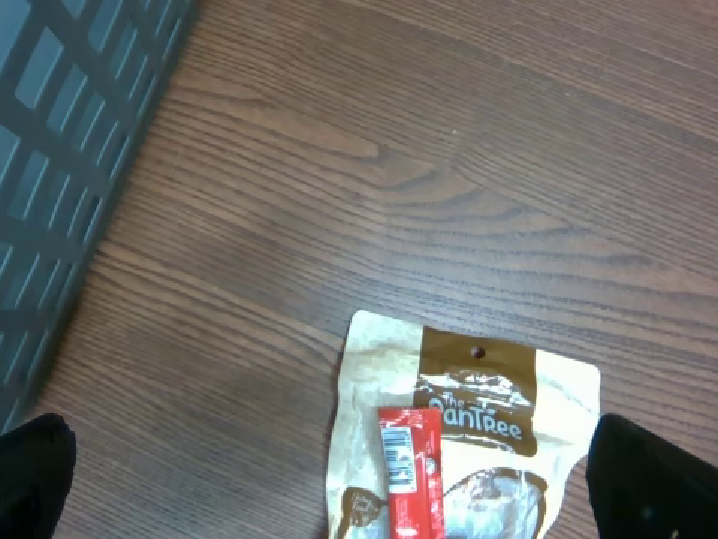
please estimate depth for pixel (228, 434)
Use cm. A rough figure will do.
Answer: 28
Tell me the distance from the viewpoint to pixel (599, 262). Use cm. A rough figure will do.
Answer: 32
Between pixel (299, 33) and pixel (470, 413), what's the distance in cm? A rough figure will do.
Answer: 26
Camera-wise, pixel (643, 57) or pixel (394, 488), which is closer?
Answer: pixel (394, 488)
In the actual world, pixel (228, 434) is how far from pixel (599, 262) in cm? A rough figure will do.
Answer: 25
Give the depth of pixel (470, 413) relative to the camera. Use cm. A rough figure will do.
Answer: 27
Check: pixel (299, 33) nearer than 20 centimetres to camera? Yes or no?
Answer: no
